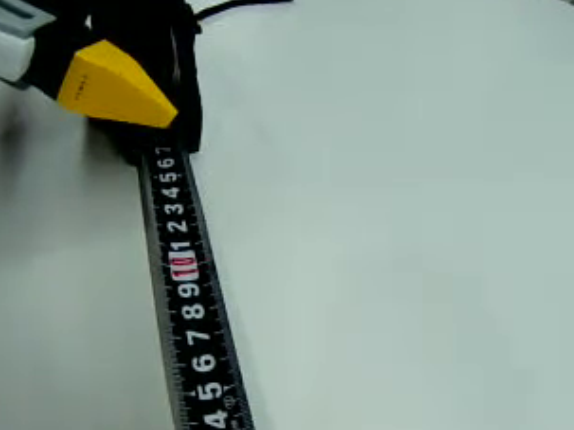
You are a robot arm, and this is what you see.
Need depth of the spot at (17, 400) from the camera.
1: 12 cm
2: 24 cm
1
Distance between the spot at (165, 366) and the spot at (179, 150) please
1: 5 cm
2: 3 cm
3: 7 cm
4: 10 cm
4
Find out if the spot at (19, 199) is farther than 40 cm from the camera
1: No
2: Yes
1
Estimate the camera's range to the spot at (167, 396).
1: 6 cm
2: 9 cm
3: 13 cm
3
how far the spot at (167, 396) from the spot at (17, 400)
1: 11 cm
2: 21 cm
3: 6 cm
3
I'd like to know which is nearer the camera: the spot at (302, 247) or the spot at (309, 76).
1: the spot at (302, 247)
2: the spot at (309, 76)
1
